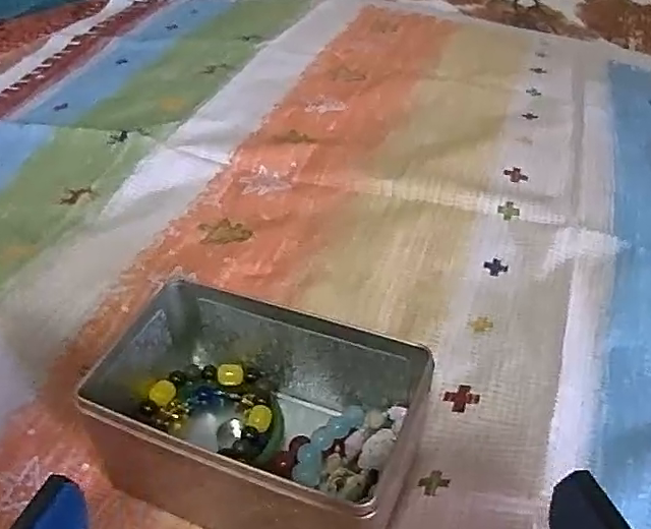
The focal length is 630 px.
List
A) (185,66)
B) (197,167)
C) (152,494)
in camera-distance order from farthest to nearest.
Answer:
(185,66) → (197,167) → (152,494)

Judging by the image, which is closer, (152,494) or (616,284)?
(152,494)

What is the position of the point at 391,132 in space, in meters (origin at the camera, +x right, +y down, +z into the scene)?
(0.058, -0.118, 0.547)

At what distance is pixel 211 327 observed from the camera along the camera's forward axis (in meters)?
0.328

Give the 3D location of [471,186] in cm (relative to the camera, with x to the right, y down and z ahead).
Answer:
(11.3, -6.2, 47.8)

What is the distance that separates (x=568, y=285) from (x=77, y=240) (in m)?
0.348

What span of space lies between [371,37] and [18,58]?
464 millimetres

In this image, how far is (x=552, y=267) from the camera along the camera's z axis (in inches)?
16.22

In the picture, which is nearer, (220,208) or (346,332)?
(346,332)

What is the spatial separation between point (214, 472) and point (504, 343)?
19.9 cm

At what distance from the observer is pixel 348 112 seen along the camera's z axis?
1.890 ft

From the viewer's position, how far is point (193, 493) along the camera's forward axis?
0.841ft

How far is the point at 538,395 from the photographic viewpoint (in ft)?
1.077

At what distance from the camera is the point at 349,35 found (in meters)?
0.708

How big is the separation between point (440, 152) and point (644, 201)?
0.177 meters

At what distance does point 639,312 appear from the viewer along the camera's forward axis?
1.238ft

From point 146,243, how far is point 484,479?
27.9cm

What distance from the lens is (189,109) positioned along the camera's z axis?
583 millimetres

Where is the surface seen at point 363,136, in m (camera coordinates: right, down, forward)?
(0.033, -0.113, 0.543)

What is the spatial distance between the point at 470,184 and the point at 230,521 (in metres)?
0.324

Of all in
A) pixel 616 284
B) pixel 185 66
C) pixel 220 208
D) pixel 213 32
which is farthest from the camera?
pixel 213 32

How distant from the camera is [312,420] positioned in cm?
32.2

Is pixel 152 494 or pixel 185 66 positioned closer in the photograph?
pixel 152 494
